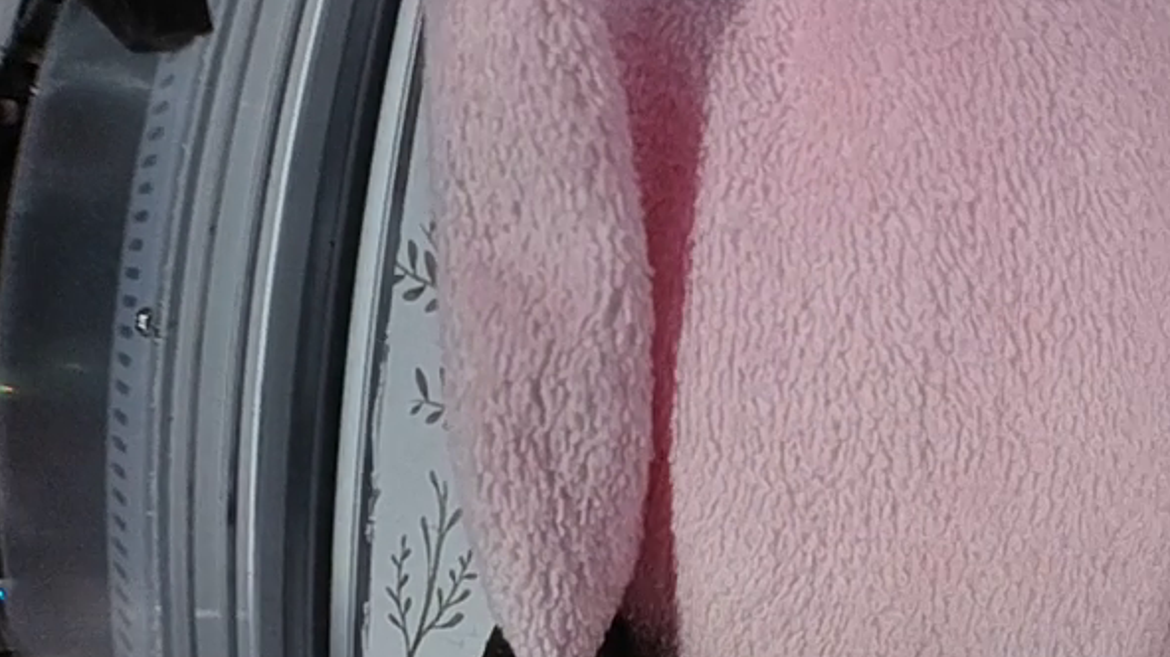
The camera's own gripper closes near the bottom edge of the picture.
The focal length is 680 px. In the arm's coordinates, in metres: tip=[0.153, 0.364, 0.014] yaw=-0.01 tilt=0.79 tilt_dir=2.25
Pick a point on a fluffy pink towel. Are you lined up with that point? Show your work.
Fluffy pink towel: at (891, 278)
Spot straight below the gripper: (562, 647)
Offset right in the image ~ 0.050 m
Offset up in the image ~ 0.049 m
Image right, in the arm's axes = (cos(yaw), sin(yaw)) = (cos(-0.01), sin(-0.01)) = (1.000, -0.010)
Image up, in the arm's axes = (-sin(yaw), cos(yaw)) = (0.010, 1.000)
Move = offset right * image right + offset up * image up = 0.050 * (1.000, -0.010) + 0.049 * (0.010, 1.000) = (0.050, 0.049) m
New position = tip + move = (0.153, 0.364) + (0.050, 0.049) = (0.203, 0.413) m
Length of the move = sqrt(0.050**2 + 0.049**2) = 0.070 m
Lined up (within 0.02 m)? 0.070 >= 0.02, so no
